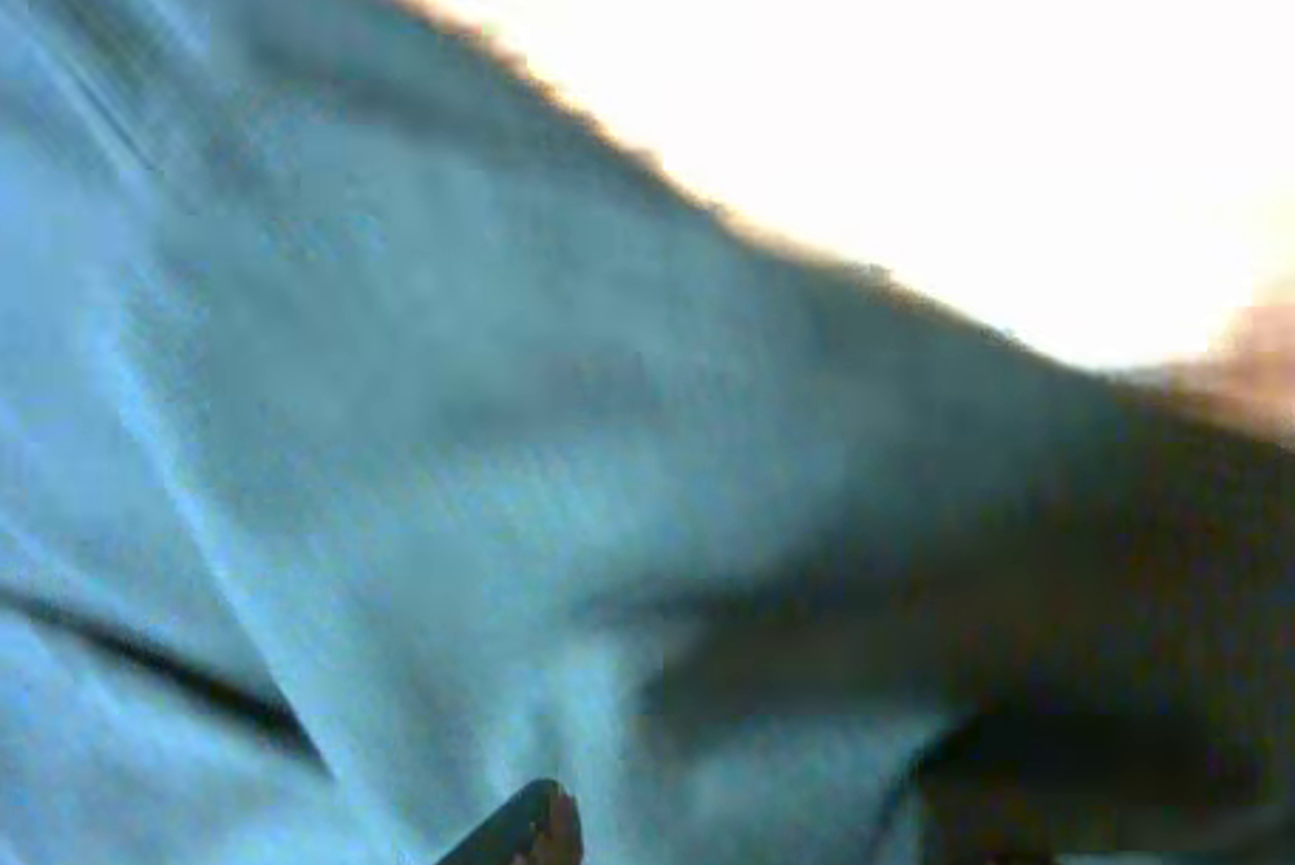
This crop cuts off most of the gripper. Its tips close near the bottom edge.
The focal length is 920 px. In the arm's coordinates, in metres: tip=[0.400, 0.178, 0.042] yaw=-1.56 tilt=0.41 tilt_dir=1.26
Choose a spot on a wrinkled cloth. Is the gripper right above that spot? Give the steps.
Wrinkled cloth: pixel (417, 486)
Going straight down, the gripper lands at: (858, 659)
Gap right in the picture ≈ -0.082 m
Gap up in the picture ≈ 0.015 m
Picture right, in the arm's axes = (cos(yaw), sin(yaw)) = (cos(-1.56), sin(-1.56)) = (0.011, -1.000)
Picture up, in the arm's axes = (-sin(yaw), cos(yaw)) = (1.000, 0.011)
Move = gap right · picture right + gap up · picture up = -0.082 · (0.011, -1.000) + 0.015 · (1.000, 0.011) = (0.014, 0.082) m
Goal = tip + move = (0.400, 0.178) + (0.014, 0.082) = (0.414, 0.260) m
Distance to move = √(0.014² + 0.082²) = 0.083 m
Lined up (within 0.02 m)? 0.083 ≥ 0.02, so no
